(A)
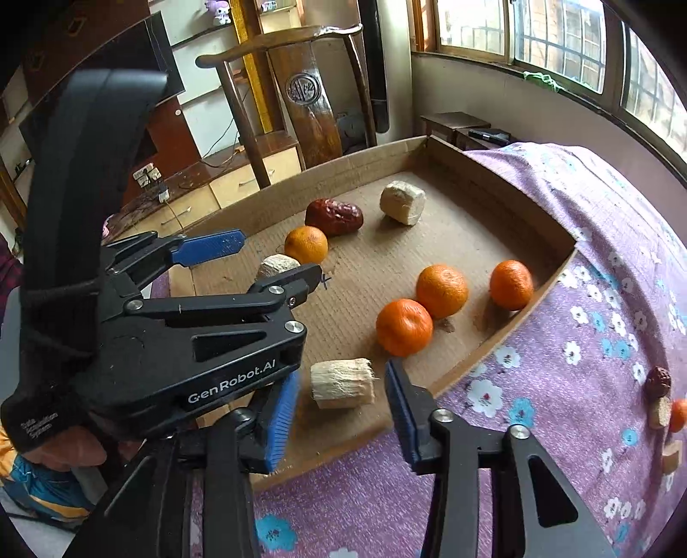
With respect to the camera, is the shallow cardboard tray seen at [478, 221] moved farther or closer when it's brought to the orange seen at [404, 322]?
closer

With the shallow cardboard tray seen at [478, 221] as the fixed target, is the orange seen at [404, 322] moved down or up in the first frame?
up

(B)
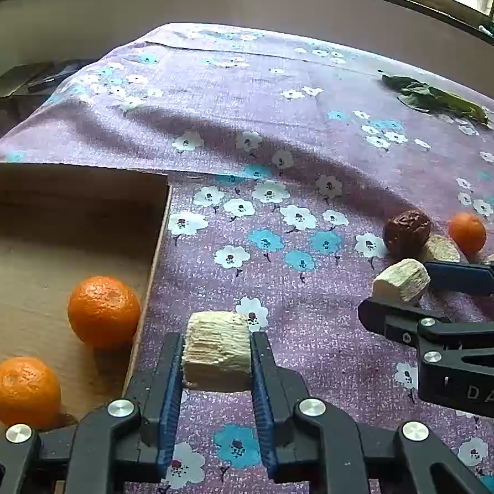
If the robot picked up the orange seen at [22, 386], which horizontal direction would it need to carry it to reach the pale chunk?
right

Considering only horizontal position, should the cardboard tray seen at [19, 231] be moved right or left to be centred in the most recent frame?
right

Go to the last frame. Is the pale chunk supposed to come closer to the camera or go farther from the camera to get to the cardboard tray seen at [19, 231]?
farther

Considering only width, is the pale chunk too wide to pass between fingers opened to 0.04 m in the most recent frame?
no

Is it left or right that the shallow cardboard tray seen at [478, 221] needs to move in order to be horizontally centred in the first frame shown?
left

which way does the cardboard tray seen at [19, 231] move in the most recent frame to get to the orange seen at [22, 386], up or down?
down

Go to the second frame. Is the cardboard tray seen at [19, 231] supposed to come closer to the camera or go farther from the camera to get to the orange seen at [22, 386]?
closer

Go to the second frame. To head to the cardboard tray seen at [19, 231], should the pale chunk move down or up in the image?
up

